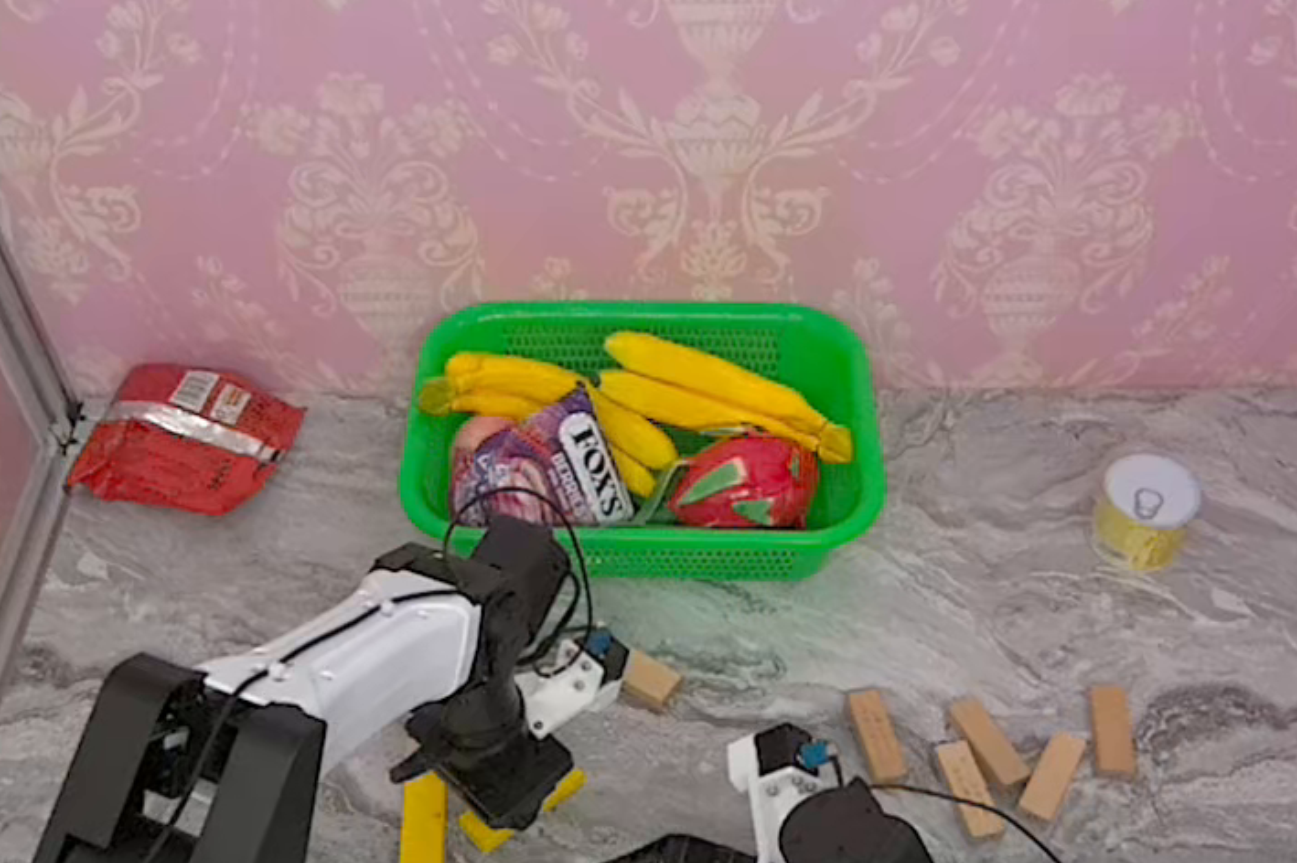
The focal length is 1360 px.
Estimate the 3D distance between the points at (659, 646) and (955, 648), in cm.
23.3
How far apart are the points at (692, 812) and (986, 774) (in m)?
0.215
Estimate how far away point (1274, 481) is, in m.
1.177
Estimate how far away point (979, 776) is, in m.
0.981
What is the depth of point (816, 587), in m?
1.112
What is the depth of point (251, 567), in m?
1.118
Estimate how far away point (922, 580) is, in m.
1.110
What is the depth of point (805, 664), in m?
1.059
